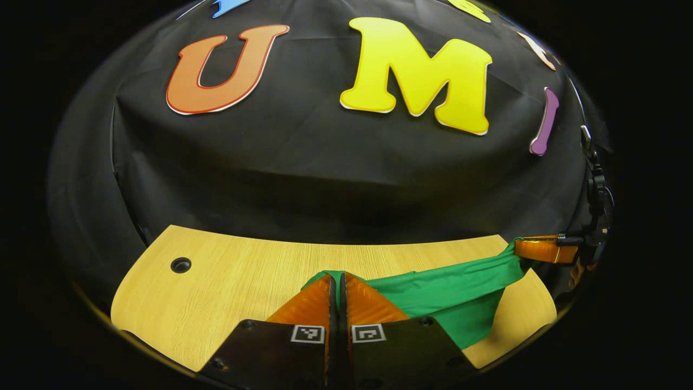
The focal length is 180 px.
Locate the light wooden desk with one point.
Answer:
(227, 281)

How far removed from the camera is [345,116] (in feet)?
0.850

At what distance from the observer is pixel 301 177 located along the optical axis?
30.7cm

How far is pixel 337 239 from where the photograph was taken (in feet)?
1.295

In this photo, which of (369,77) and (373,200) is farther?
(373,200)

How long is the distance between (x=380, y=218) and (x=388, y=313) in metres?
0.305

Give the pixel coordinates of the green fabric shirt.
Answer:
(455, 298)

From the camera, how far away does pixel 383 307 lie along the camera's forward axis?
3.27 inches

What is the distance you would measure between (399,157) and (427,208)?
6.51 inches

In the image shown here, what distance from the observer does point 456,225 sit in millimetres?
427

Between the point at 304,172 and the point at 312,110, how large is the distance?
0.410 feet

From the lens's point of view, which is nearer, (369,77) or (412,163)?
(369,77)

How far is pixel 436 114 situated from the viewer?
10.08 inches

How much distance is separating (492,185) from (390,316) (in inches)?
19.99

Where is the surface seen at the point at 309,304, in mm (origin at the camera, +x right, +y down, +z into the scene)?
(-22, 76, 88)

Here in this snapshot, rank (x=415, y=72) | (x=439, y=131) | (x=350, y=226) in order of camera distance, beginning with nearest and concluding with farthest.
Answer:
(x=415, y=72) < (x=439, y=131) < (x=350, y=226)

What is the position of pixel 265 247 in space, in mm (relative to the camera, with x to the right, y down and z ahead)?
(-175, 125, 337)

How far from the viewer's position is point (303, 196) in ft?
1.074

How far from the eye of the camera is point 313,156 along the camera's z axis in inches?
11.36
